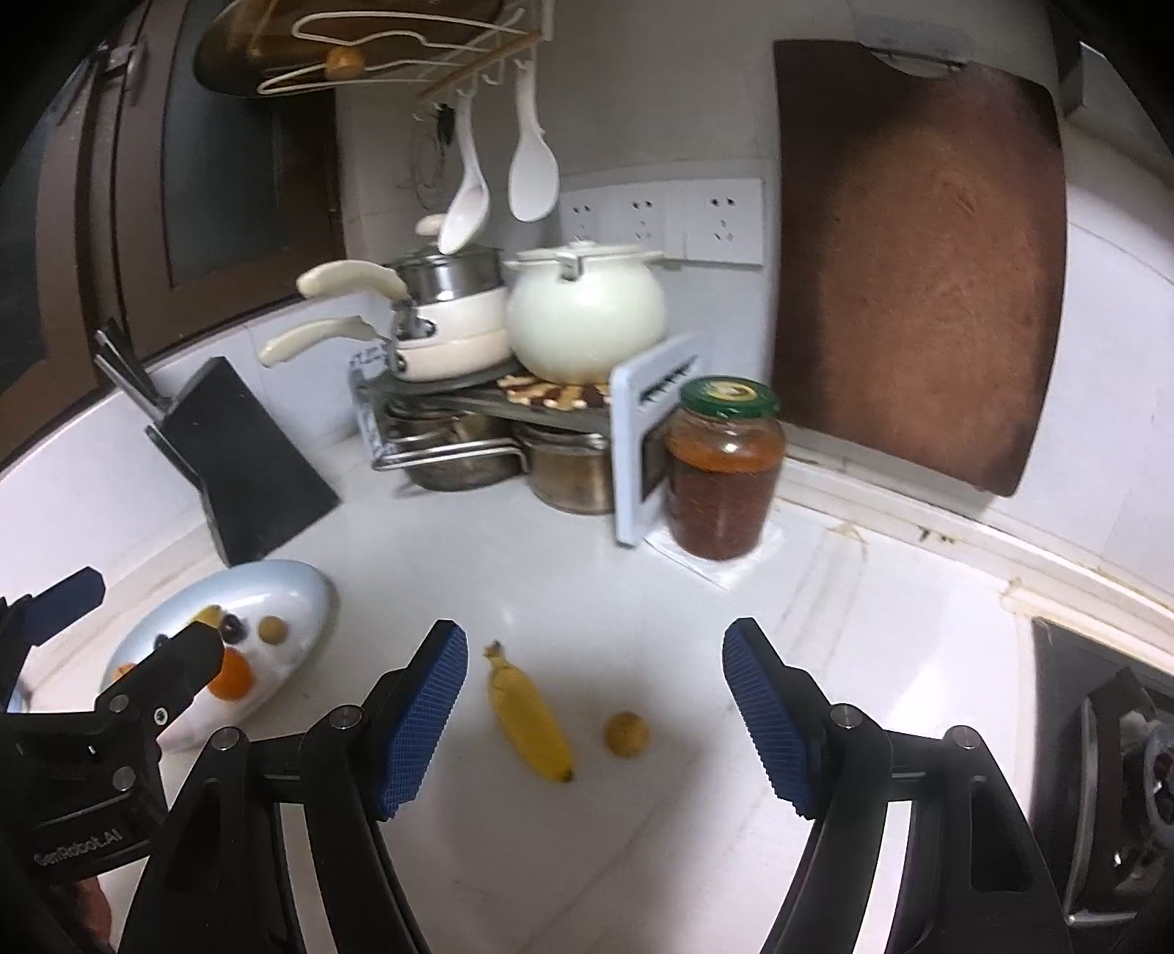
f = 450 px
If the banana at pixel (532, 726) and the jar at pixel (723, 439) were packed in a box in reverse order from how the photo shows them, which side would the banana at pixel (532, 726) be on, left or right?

right

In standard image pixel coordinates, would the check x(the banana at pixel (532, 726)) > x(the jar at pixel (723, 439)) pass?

no

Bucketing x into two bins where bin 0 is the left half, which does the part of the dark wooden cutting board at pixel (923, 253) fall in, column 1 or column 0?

column 1

